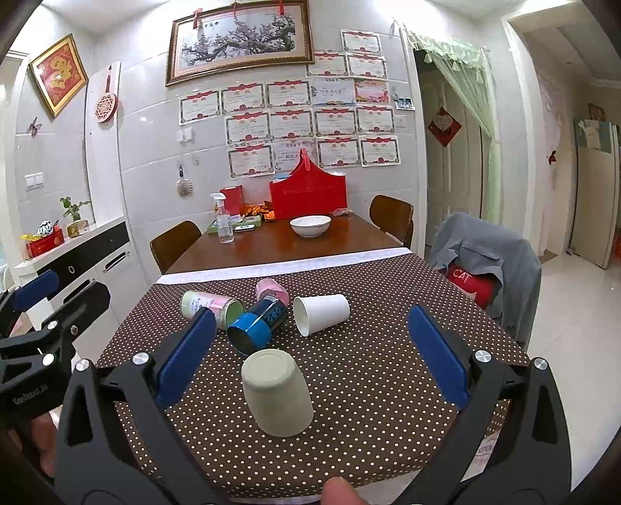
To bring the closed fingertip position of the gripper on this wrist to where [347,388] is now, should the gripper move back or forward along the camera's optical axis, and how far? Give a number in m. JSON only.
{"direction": "forward", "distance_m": 0.164}

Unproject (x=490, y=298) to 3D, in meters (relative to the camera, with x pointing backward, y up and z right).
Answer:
(-0.569, -0.182, 0.546)

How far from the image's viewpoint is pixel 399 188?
157.8 centimetres

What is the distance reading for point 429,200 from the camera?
8.241 ft

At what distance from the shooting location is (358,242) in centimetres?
84.9

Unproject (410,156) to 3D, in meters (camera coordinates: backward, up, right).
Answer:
(-1.520, 0.585, 0.693)

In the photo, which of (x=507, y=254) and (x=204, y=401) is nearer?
(x=204, y=401)

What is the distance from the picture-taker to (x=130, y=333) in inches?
15.65

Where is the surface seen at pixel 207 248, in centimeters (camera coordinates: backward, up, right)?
(-94.3, -3.9, -44.4)

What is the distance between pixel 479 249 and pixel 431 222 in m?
2.083

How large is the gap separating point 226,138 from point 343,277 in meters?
1.181

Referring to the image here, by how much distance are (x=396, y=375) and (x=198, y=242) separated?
1022 millimetres

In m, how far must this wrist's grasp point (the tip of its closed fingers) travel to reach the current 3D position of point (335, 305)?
0.301

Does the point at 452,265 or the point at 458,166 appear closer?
the point at 452,265

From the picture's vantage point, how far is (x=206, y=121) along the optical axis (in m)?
1.262

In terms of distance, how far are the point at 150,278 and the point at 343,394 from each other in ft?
5.792

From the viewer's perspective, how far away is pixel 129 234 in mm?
1342

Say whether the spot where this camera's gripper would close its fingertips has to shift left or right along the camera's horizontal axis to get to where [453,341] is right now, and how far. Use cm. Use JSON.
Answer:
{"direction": "right", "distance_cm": 5.5}

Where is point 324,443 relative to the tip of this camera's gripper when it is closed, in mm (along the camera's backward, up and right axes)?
(-81, -210, 13)

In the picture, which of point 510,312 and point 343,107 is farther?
point 343,107

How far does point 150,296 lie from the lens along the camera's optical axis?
56.4cm

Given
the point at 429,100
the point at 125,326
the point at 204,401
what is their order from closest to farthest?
the point at 204,401 < the point at 125,326 < the point at 429,100

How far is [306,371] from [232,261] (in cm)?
54.1

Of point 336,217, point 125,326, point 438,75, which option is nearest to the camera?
point 125,326

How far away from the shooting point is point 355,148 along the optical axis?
1455mm

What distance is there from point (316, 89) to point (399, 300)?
4.470 feet

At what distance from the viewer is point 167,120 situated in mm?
1208
